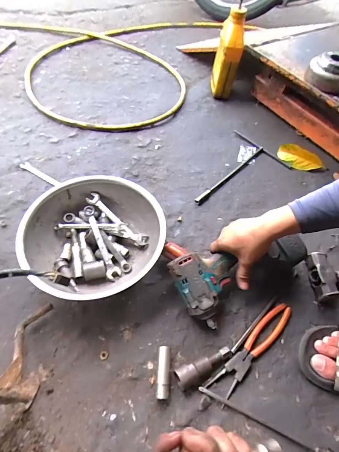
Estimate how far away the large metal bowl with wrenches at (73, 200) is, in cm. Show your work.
Opposite edges: (15, 235), (166, 235)
True size across the line of sight ≈ 29.9 cm
Size in the image = 166 - 15 = 151 px
Focal length ≈ 280 px
Depth = focal length · true size / size in the image = 280 · 29.9 / 151 = 55.4 cm
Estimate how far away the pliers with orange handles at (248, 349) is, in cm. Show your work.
Opposite edges: (277, 304), (206, 389)
True size across the line of sight ≈ 19.8 cm
Size in the image = √((277 - 206)² + (389 - 304)²) = 111 px
Depth = focal length · true size / size in the image = 280 · 19.8 / 111 = 49.9 cm
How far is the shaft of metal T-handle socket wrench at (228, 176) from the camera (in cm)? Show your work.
Opposite edges: (196, 203), (261, 147)
True size across the line of sight ≈ 22.7 cm
Size in the image = √((261 - 196)² + (203 - 147)²) = 86 px
Depth = focal length · true size / size in the image = 280 · 22.7 / 86 = 73.9 cm
